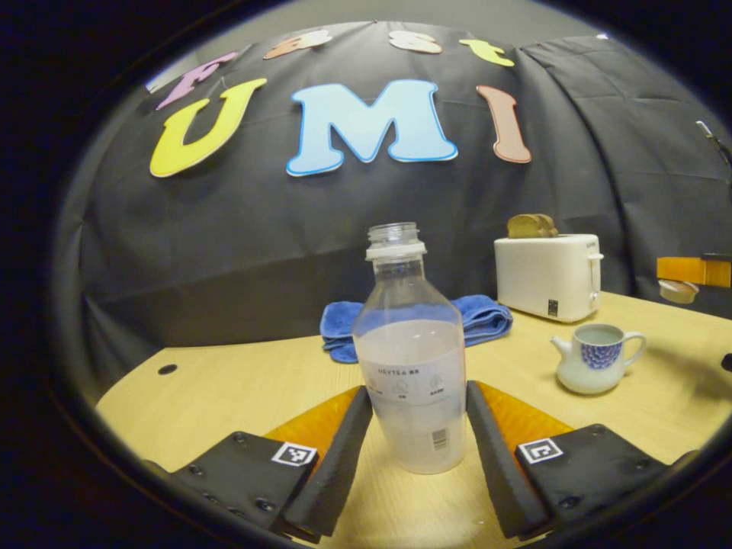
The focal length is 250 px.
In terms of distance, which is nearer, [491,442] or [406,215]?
[491,442]

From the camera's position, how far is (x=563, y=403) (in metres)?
0.16

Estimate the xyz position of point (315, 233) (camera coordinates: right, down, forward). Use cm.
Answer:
(-10.3, -9.1, 47.3)

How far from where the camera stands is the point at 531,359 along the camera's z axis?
266 mm

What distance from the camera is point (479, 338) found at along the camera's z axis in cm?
36.4

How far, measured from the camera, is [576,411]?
14.1 cm

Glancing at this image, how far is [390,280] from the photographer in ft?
0.42

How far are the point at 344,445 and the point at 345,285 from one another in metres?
0.41

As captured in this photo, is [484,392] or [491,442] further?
[484,392]

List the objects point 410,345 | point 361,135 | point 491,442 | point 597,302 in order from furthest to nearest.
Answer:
point 361,135 → point 597,302 → point 410,345 → point 491,442

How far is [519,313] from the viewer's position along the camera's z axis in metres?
0.43

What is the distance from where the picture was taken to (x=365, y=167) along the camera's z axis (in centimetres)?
45.6

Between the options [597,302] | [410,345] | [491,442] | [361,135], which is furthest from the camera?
[361,135]

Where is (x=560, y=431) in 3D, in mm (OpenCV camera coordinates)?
(79, 79, 58)

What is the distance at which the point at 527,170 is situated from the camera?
0.46 m

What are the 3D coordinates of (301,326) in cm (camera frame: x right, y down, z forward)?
(-14.3, 12.5, 50.5)

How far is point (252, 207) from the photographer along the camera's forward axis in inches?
18.24

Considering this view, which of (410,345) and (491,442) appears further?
(410,345)

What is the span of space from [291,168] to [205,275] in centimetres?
32.9

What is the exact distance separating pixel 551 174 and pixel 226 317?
3.025 feet

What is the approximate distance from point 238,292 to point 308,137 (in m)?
0.40

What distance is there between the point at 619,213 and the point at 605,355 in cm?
80.2

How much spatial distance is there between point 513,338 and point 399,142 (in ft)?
1.61
